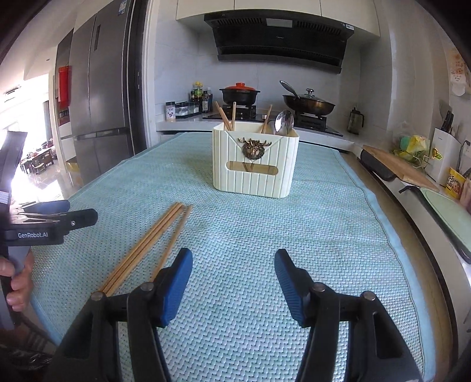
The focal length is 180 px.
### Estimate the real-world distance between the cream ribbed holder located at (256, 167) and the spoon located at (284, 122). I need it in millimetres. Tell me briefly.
Roughly 138 millimetres in a straight line.

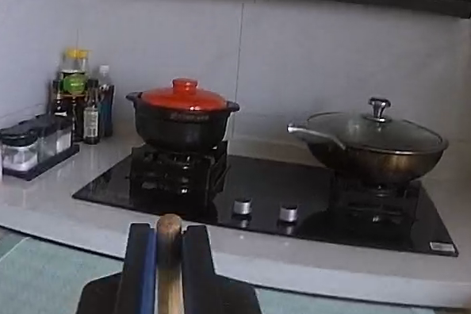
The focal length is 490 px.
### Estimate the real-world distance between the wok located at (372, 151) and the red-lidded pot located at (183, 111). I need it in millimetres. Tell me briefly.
Roughly 386 millimetres in a straight line.

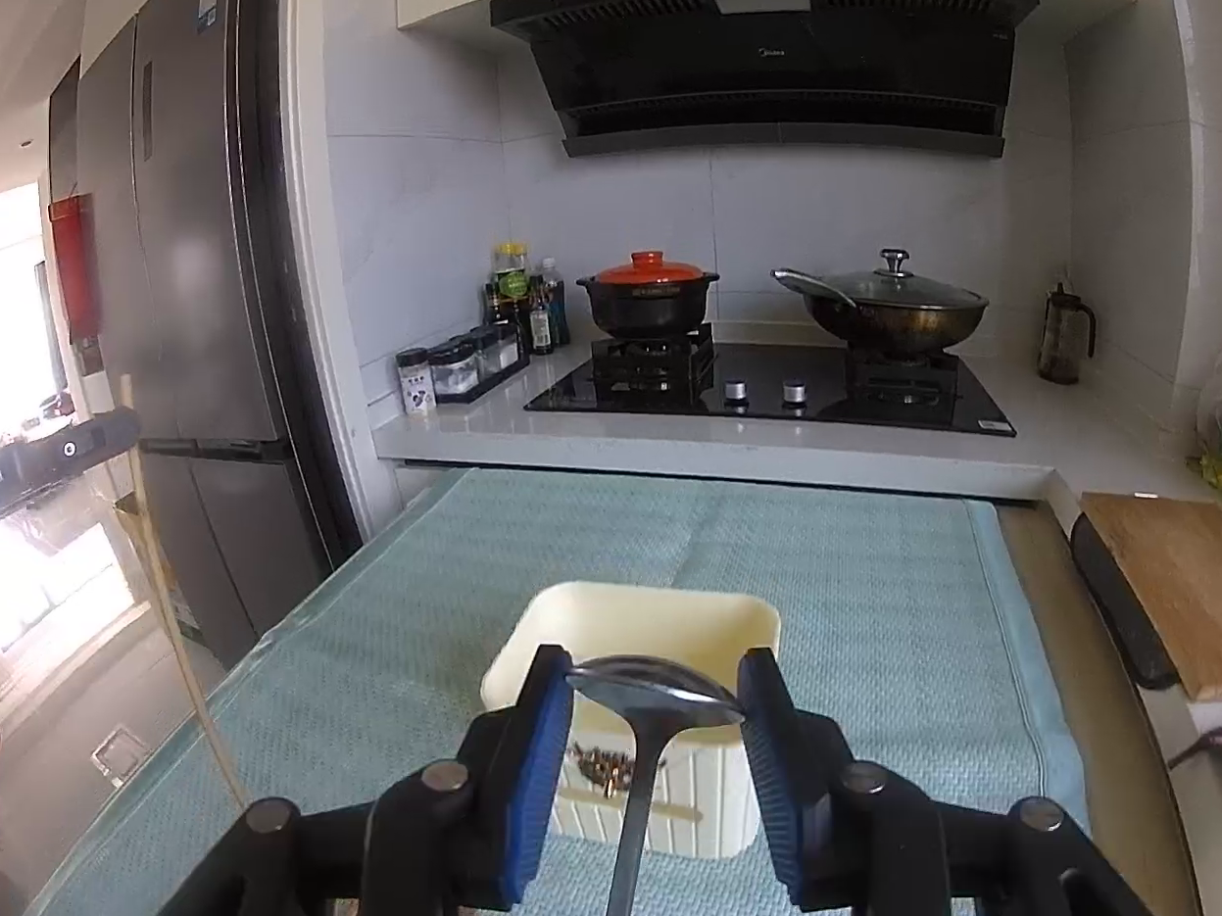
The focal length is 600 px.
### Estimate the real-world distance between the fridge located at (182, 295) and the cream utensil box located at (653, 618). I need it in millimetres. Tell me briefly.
Roughly 1134 millimetres in a straight line.

